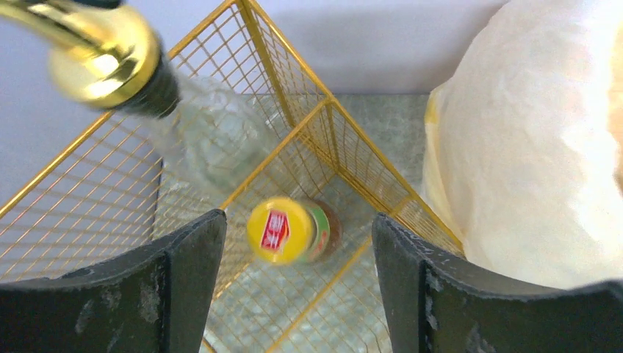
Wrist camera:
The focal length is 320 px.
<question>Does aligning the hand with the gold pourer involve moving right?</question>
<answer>no</answer>
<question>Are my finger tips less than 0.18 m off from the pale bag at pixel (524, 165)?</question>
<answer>yes</answer>
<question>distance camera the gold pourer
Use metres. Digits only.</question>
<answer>0.10</answer>
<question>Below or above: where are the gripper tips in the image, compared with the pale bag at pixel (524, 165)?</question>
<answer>below</answer>
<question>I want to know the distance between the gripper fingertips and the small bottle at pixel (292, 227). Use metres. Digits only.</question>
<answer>0.01</answer>
